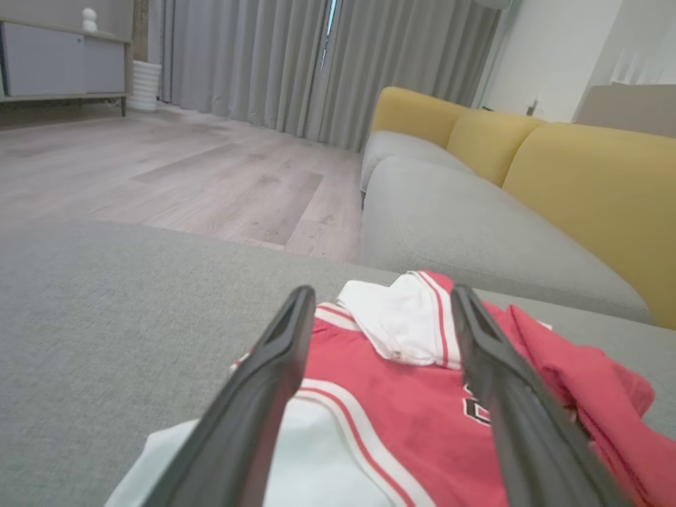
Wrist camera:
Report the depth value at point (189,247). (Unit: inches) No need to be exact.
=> Estimated at 15 in.
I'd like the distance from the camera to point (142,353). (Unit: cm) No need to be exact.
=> It's roughly 23 cm from the lens.
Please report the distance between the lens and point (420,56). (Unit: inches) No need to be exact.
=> The camera is 128 in from point (420,56).
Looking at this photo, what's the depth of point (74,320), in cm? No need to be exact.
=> It's about 25 cm away.
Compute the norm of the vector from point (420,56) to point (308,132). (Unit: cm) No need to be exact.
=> Approximately 129 cm.
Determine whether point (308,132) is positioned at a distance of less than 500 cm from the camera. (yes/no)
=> Yes.
